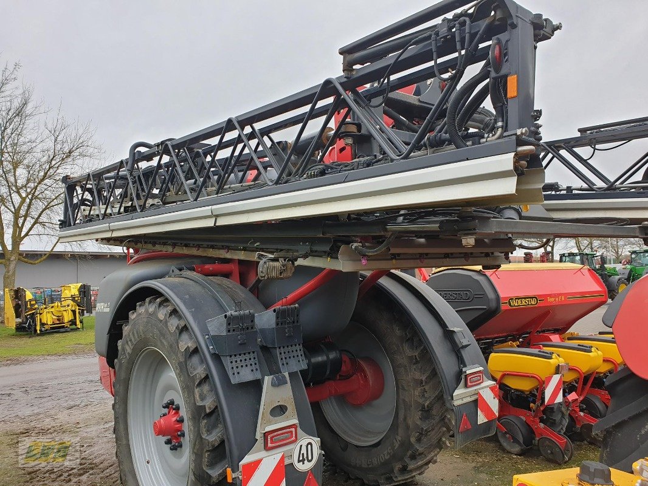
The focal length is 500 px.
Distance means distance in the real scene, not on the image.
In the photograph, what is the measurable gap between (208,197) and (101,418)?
3.92 m

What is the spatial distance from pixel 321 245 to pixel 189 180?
2240 millimetres

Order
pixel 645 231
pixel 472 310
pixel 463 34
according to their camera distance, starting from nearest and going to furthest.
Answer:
pixel 463 34, pixel 645 231, pixel 472 310

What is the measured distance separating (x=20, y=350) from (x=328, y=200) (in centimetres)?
1359

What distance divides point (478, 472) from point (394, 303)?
1909 millimetres

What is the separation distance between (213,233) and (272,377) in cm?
131

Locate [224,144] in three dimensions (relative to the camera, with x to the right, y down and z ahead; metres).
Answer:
(-0.67, -0.66, 3.32)

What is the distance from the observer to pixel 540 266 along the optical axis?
20.3ft

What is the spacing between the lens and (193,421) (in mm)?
2521

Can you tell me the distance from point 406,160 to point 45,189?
1867cm

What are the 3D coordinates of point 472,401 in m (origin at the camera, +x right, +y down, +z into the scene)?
(0.95, 1.02, 3.18)

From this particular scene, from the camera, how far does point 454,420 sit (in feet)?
10.1

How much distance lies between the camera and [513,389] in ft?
15.8

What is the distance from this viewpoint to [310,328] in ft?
10.5

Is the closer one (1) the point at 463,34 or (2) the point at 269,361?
(1) the point at 463,34

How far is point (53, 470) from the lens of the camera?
4.26m

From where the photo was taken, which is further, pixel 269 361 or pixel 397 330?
pixel 397 330

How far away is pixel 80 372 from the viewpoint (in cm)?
934

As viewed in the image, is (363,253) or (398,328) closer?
(363,253)

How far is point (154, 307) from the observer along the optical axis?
2.99 metres

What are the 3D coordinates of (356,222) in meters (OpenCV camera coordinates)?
(0.16, -0.10, 2.37)

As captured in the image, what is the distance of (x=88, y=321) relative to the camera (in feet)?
64.7

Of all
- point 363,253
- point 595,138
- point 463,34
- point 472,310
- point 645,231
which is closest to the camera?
point 463,34
